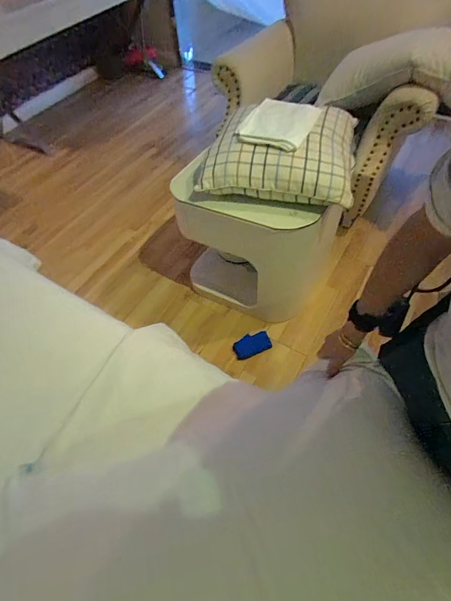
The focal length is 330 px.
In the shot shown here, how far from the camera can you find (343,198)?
959mm

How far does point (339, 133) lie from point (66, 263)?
1467 millimetres

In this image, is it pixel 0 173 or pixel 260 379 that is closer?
pixel 260 379

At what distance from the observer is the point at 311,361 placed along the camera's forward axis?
4.449 ft

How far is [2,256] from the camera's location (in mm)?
1112

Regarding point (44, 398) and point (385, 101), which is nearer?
point (44, 398)

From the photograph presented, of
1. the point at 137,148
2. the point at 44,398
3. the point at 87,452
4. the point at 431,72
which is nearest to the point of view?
the point at 87,452

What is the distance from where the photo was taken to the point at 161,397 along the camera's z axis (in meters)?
0.761

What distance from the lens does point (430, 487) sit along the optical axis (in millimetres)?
501

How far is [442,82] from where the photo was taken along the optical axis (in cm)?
126.6

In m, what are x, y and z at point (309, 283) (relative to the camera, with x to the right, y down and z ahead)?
(0.414, -0.082, 1.629)

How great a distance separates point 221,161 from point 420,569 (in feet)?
3.402

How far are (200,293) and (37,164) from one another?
1.563m

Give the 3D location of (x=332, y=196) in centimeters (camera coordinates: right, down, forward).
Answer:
(31.8, -31.0, 98.5)

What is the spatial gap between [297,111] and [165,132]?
4.986 ft

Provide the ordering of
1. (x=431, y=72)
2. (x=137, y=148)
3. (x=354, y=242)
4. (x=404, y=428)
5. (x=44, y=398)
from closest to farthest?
(x=404, y=428) → (x=44, y=398) → (x=431, y=72) → (x=354, y=242) → (x=137, y=148)

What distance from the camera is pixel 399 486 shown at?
0.505m

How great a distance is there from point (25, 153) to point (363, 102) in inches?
85.59

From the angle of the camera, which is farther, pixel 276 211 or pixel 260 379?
pixel 260 379

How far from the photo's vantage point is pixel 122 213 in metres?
1.917

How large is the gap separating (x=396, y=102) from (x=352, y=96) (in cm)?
17.7

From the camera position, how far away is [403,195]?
1948 mm

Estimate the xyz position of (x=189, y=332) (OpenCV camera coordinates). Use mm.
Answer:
(-154, 138, 1425)
